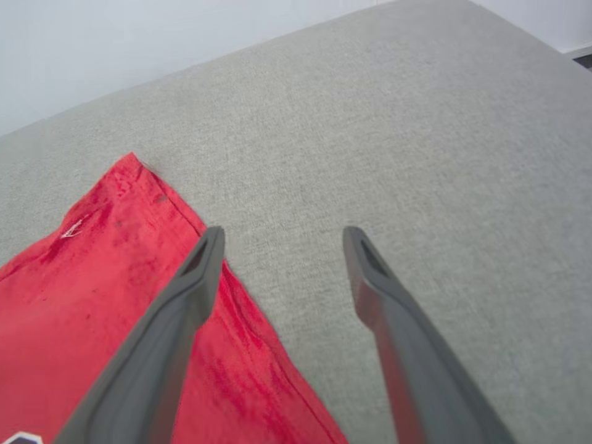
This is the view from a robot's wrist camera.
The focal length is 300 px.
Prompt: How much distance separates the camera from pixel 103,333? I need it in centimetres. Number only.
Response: 17.8

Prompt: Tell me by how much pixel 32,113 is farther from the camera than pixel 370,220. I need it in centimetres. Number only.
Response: 35.3

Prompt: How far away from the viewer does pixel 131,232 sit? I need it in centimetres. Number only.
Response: 21.9

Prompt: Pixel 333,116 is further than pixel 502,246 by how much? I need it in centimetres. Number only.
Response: 8.2

